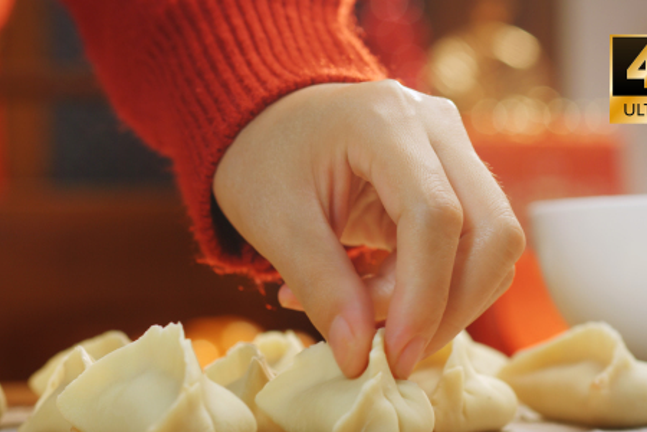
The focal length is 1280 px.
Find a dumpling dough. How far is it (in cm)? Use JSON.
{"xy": [158, 403], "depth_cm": 40.7}
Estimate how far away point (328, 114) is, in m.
0.45
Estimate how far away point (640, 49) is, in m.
0.54
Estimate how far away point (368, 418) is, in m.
0.41
